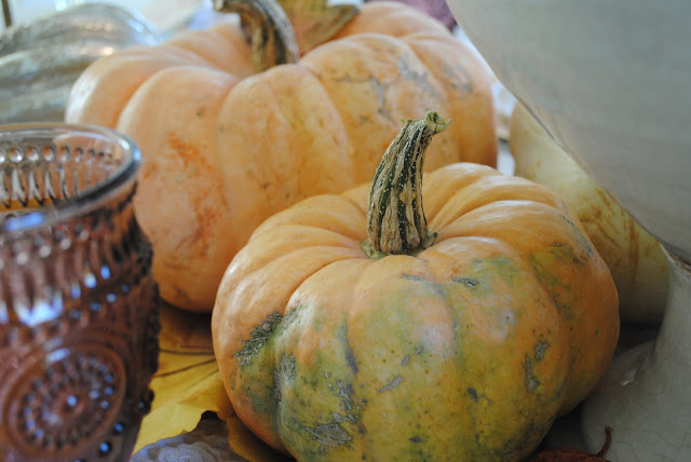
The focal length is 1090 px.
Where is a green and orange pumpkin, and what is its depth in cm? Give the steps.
Position in the image: (416, 316)
Edge pixels: (215, 345), (613, 284)
Apparent size = √((613 − 215)² + (345 − 284)²) = 403 px
Real size ≈ 14.7 cm
Distance = focal length × real size / apparent size = 1090 × 14.7 / 403 = 39.8 cm
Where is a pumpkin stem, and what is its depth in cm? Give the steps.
Position in the image: (402, 191)
Edge pixels: (387, 253), (429, 111)
Apparent size = √((429 − 387)² + (253 − 111)²) = 148 px
Real size ≈ 5.6 cm
Distance = focal length × real size / apparent size = 1090 × 5.6 / 148 = 41.2 cm
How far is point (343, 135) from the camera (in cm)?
51.8
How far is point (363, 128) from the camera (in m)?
0.517
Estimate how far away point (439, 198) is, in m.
0.462
